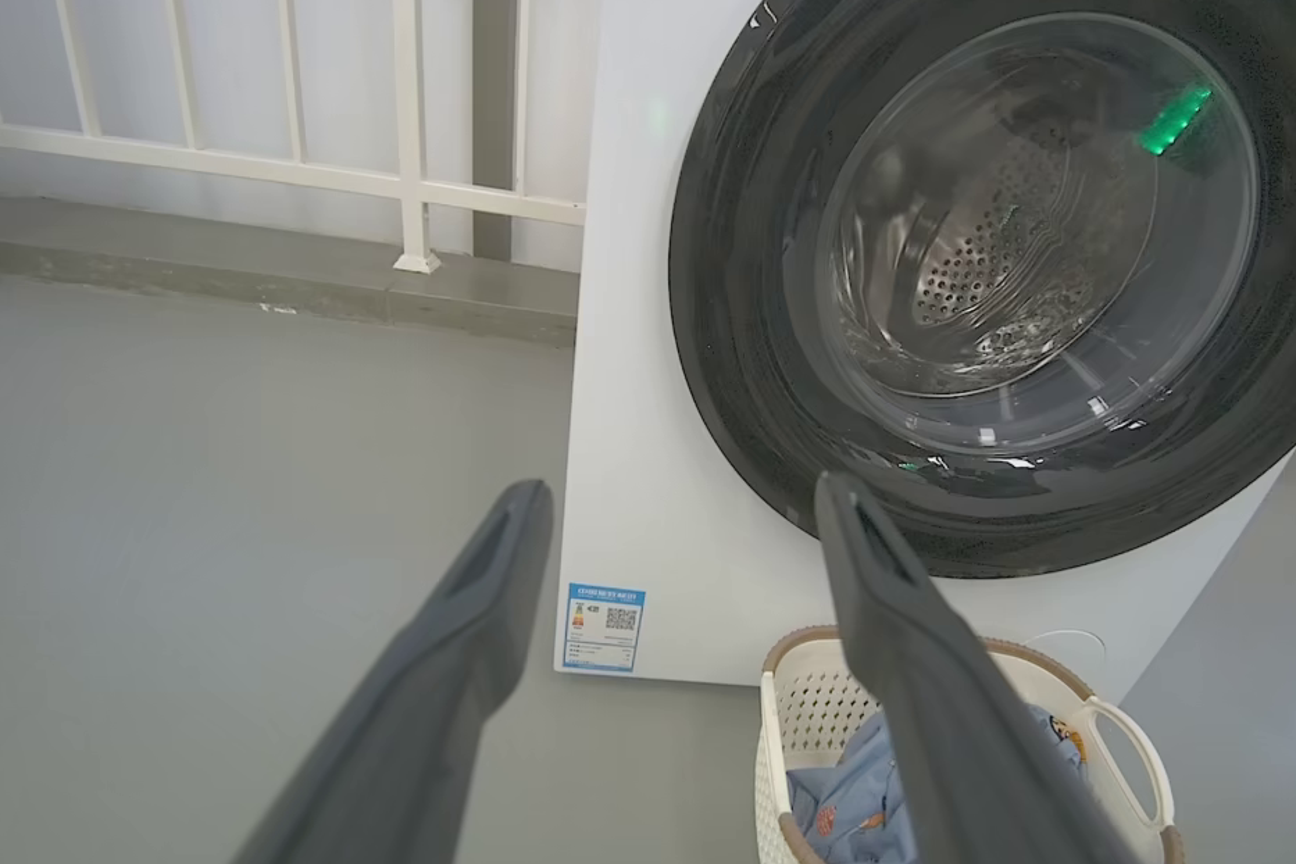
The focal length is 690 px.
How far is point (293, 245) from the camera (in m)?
1.154
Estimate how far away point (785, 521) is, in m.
0.526
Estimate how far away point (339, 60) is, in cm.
104.1
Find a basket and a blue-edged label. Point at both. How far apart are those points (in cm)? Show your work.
Basket: pixel (820, 702), depth ≈ 57.7 cm
Blue-edged label: pixel (603, 618), depth ≈ 57.0 cm
Difference across the image ≈ 19.4 cm
Depth difference = 57.7 - 57.0 = 0.7 cm
Distance = √(difference across the image² + depth difference²) = √(19.4² + 0.7²) = 19.4 cm
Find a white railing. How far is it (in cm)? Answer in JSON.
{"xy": [406, 185], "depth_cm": 107.3}
